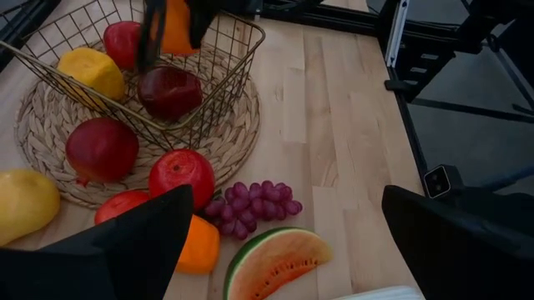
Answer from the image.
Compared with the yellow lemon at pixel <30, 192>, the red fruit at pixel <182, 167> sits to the right in the photo.
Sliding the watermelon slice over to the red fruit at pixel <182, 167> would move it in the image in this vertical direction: up.
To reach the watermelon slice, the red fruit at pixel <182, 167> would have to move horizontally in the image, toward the right.
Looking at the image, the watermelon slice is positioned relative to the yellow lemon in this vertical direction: down.
